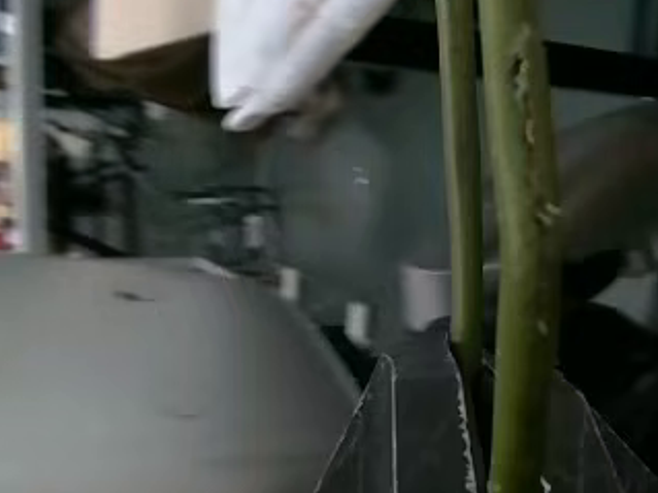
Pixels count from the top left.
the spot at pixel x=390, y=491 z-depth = 6.4 cm
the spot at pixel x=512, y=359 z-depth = 6.1 cm
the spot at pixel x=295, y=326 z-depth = 31.8 cm
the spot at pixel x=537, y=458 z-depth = 6.3 cm
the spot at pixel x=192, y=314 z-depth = 29.8 cm
